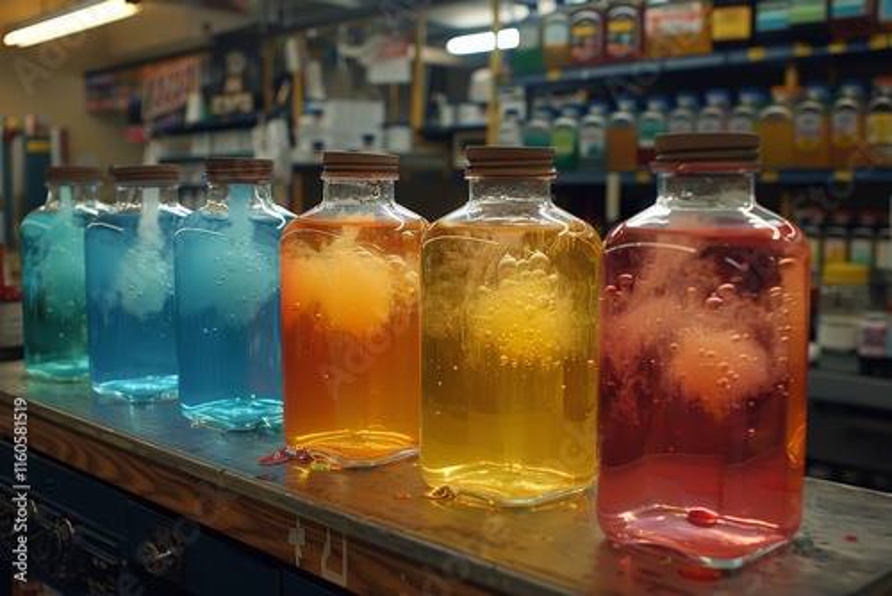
Operator: Of the two, the blue liquid jar at pixel x=232, y=298 and the yellow liquid jar at pixel x=509, y=336, which one is farther back?
Robot: the blue liquid jar
Operator: wondering how long the bottle on shelf at pixel x=703, y=361 is
[cm]
Robot: 21.3 centimetres
Operator: The brown screw cap at pixel x=509, y=161 — real length in cm?
Robot: 4.7 centimetres
Operator: Not the length, the width: how wide is the yellow liquid jar at pixel x=509, y=336 in cm?
Robot: 9.4 centimetres
Operator: How wide does the hand have to open to take the bottle on shelf at pixel x=703, y=361 in cm?
Robot: 10.3 centimetres
Operator: Length of the blue liquid jar at pixel x=232, y=298 (longest side) in cm?
Robot: 17.6 centimetres
Operator: how long the yellow liquid jar at pixel x=509, y=336 in real life
[cm]
Robot: 19.5 centimetres
